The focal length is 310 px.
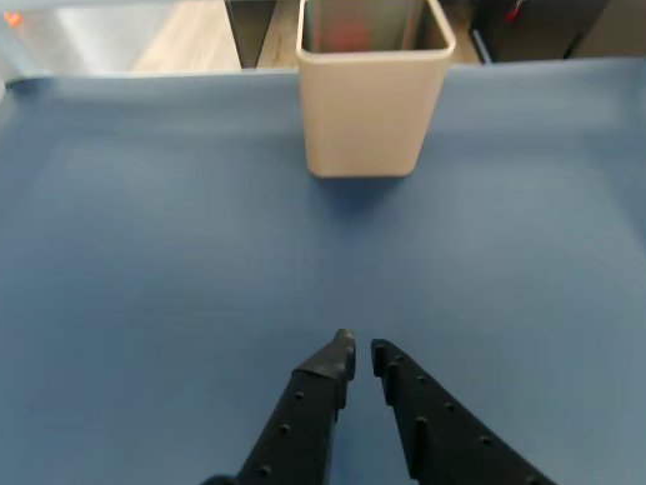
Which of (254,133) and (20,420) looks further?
(254,133)

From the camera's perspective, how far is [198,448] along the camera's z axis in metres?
0.164

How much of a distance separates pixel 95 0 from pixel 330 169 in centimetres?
23.0

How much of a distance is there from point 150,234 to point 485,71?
30.4 centimetres

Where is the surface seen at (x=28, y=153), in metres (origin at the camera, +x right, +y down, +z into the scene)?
(-0.243, -0.073, 0.242)

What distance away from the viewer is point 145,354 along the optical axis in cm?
18.6

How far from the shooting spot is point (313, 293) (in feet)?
0.648

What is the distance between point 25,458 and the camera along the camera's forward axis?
165 mm

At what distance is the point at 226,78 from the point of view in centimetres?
26.7

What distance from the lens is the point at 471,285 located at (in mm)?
197

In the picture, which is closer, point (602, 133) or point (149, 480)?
point (149, 480)

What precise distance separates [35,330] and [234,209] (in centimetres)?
14.6

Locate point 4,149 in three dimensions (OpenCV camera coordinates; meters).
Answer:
(-0.266, -0.078, 0.244)

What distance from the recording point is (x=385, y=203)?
8.70 inches

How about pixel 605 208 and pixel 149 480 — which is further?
pixel 605 208

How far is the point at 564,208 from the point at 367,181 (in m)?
0.137

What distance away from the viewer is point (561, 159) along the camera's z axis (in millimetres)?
233

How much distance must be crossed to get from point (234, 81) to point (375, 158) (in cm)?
15.2

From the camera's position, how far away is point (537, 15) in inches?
44.81

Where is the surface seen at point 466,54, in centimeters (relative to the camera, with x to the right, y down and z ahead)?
(76.5, -100.4, 161.5)

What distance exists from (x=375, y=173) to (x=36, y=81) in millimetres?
324
